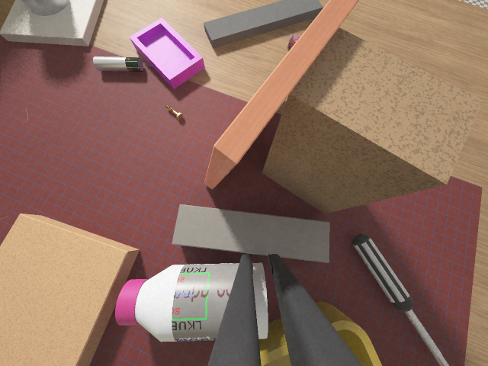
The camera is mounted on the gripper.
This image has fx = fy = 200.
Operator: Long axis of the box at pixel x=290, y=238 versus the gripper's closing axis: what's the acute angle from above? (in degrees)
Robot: 7°
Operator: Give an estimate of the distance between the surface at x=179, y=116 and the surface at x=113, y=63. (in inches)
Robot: 3.9 in
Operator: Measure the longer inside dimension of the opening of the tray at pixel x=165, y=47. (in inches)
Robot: 2.6 in
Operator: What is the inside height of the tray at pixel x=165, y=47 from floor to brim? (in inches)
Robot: 0.3 in
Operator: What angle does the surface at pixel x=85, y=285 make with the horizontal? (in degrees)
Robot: 0°
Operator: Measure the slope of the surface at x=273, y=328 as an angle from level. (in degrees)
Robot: 90°
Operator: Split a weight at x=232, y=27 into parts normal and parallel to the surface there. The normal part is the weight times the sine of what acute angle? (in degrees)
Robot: 90°
